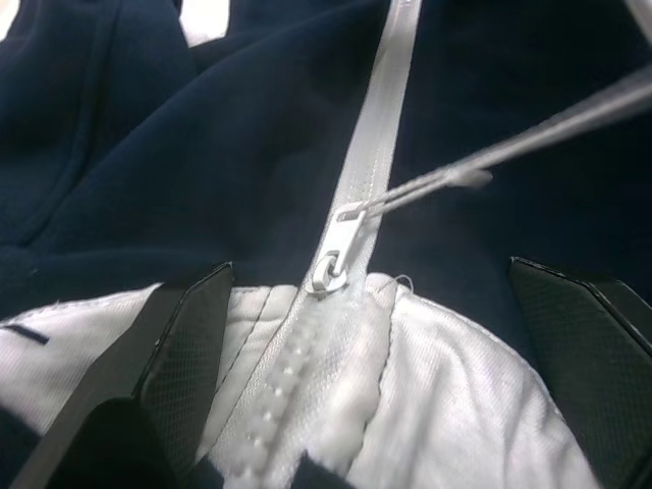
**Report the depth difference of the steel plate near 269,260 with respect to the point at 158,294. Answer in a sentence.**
I can't find the steel plate in this picture.

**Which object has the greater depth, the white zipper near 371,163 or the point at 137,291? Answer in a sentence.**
Between the white zipper near 371,163 and the point at 137,291, the object deeper in the scene is the white zipper near 371,163.

